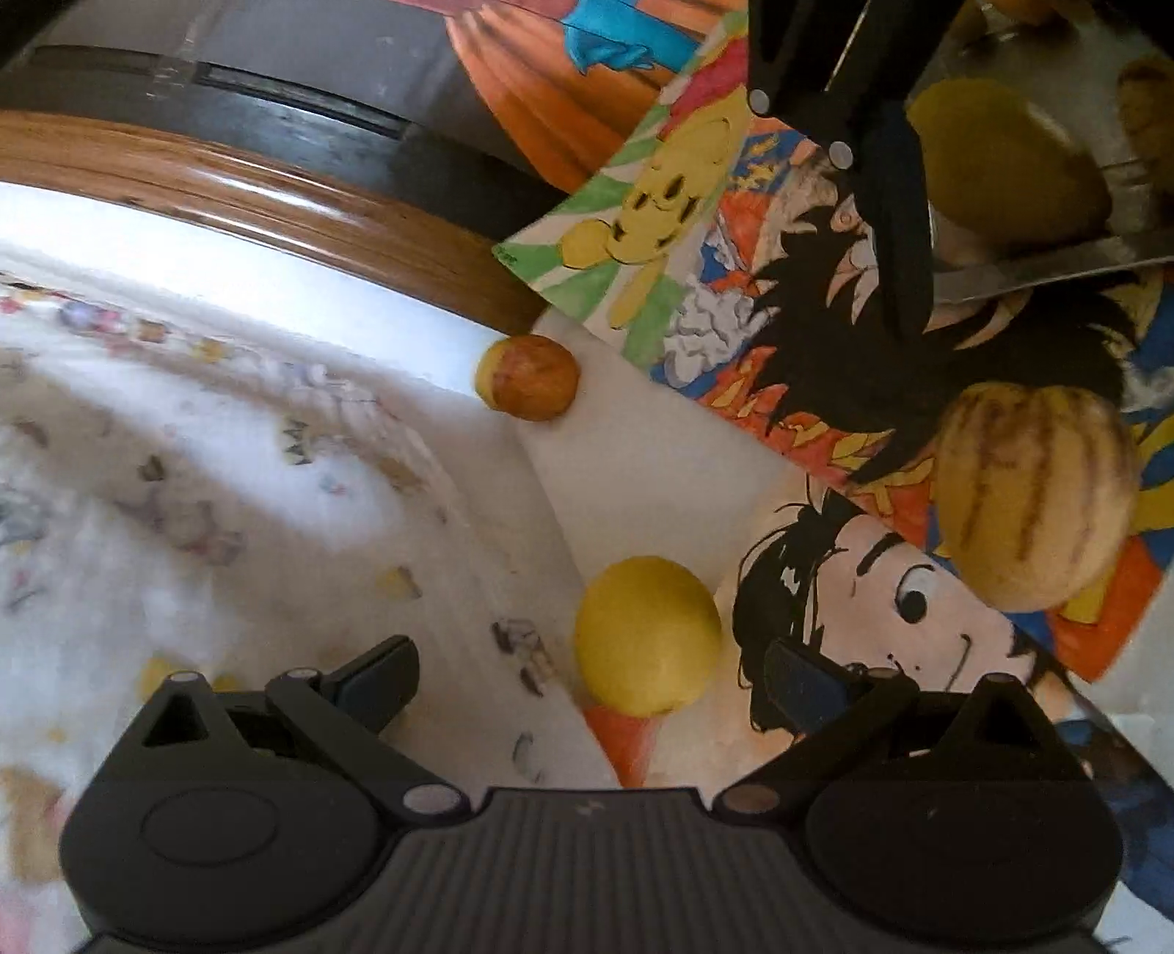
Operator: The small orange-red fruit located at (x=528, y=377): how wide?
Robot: 64 millimetres
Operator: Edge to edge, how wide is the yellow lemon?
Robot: 53 millimetres
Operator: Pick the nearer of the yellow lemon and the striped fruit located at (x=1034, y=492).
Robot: the striped fruit
